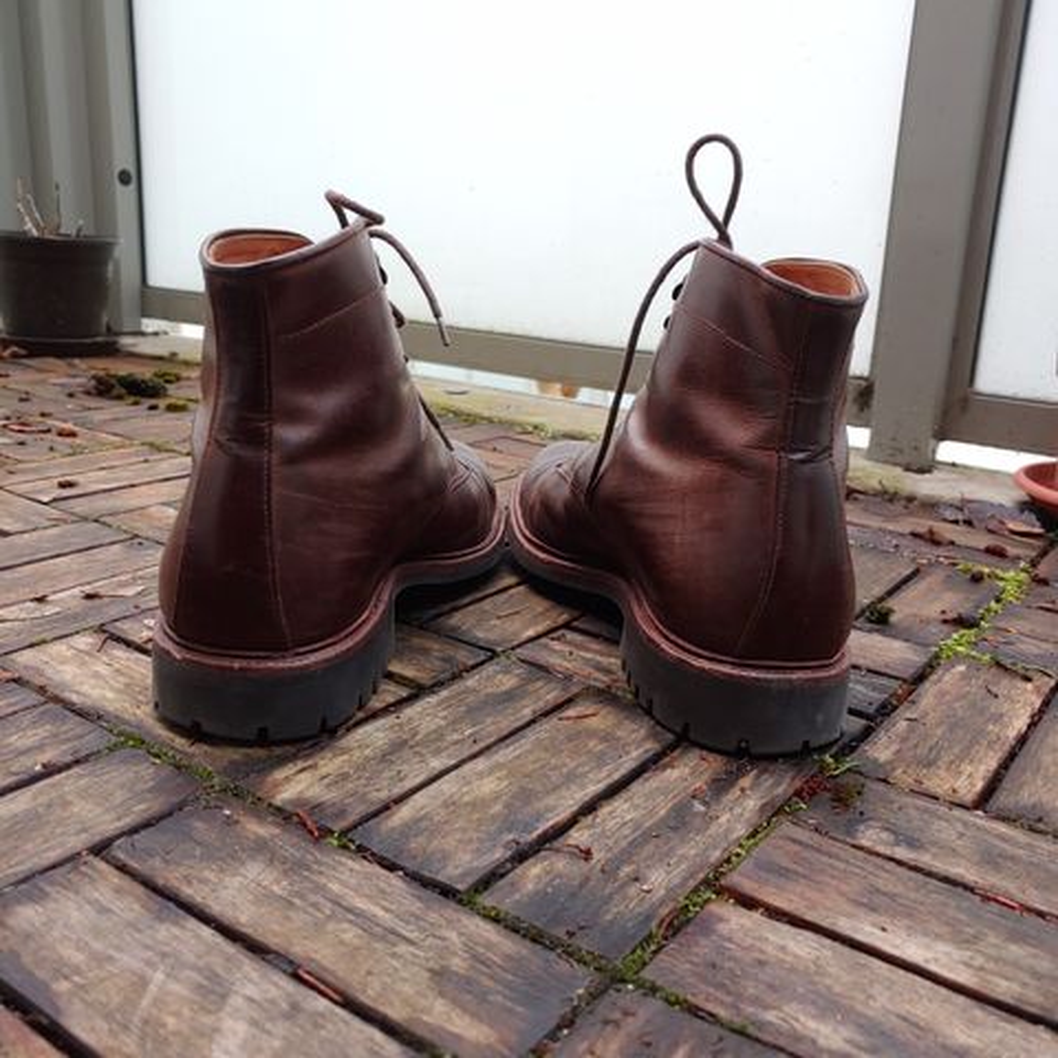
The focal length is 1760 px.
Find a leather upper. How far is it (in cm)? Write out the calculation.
Location: (307, 450)
Edge pixels: (294, 649), (320, 243)
Apparent size = √((320 - 294)² + (649 - 243)²) = 407 px
Actual size ≈ 15.4 cm
Distance = focal length × actual size / apparent size = 1760 × 15.4 / 407 = 66.6 cm
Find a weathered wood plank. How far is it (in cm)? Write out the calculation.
Location: (413, 743)
Edge pixels: (278, 803), (567, 682)
Apparent size = √((567 - 278)² + (803 - 682)²) = 313 px
Actual size ≈ 12.0 cm
Distance = focal length × actual size / apparent size = 1760 × 12.0 / 313 = 67.5 cm
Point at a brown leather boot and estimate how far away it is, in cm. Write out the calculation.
Location: (721, 499)
Edge pixels: (708, 746), (735, 150)
Apparent size = √((735 - 708)² + (746 - 150)²) = 597 px
Actual size ≈ 22.8 cm
Distance = focal length × actual size / apparent size = 1760 × 22.8 / 597 = 67.2 cm
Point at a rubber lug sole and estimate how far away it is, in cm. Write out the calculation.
Location: (289, 688)
Edge pixels: (170, 724), (501, 556)
Apparent size = √((501 - 170)² + (724 - 556)²) = 371 px
Actual size ≈ 14.1 cm
Distance = focal length × actual size / apparent size = 1760 × 14.1 / 371 = 66.9 cm
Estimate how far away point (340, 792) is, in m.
0.64
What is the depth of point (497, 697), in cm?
72.2
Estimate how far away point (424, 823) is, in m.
0.62
